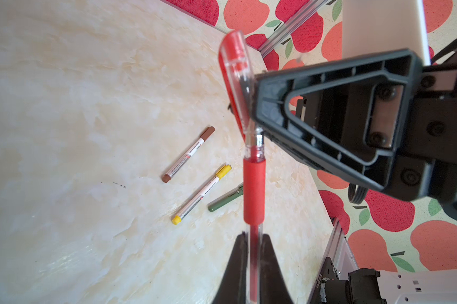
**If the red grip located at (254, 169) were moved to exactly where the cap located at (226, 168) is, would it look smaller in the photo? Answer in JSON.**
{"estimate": "yes"}

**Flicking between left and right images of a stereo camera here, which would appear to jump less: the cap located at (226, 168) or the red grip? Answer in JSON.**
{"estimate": "the cap"}

